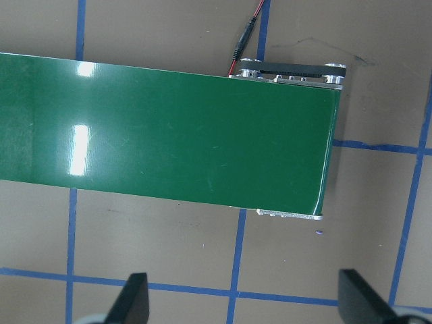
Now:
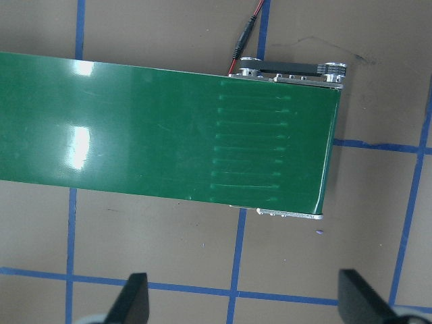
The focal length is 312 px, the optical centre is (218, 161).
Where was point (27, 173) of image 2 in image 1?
[27, 174]
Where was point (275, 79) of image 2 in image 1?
[275, 80]
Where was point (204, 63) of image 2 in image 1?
[204, 64]
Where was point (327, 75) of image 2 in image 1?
[327, 76]
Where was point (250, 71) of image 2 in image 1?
[250, 72]
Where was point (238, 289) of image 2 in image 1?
[238, 289]
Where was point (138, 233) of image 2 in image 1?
[138, 233]
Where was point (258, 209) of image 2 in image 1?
[258, 210]
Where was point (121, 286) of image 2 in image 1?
[121, 286]
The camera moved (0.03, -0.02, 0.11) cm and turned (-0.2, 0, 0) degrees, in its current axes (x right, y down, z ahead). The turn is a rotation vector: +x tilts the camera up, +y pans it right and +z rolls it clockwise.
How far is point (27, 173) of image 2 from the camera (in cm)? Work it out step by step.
Same point in image 1: (27, 174)
Lens distortion: small
Without the rotation = (27, 174) rotated by (0.2, 0, 0) degrees = (27, 173)
Shift in x = 27 - 27 = 0 px, too small to triangulate
Estimated depth ~ 37.5 cm
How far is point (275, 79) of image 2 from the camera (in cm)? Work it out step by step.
Same point in image 1: (275, 80)
Lens distortion: small
Without the rotation = (275, 80) rotated by (0.2, 0, 0) degrees = (275, 79)
Shift in x = 275 - 275 = 0 px, too small to triangulate
Estimated depth ~ 35.0 cm
